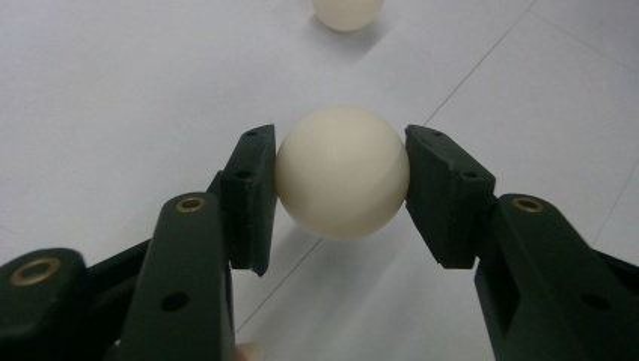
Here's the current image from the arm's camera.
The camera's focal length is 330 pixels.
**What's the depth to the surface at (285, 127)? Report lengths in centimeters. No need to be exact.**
Estimated at 16 cm.

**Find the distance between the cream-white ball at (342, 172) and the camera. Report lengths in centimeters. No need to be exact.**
About 9 cm.

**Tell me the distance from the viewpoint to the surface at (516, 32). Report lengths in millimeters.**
Its depth is about 194 mm.

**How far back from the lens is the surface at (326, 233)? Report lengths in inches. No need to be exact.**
I'd say 4 in.

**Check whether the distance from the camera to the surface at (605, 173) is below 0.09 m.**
no

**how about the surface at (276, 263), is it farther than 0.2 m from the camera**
no

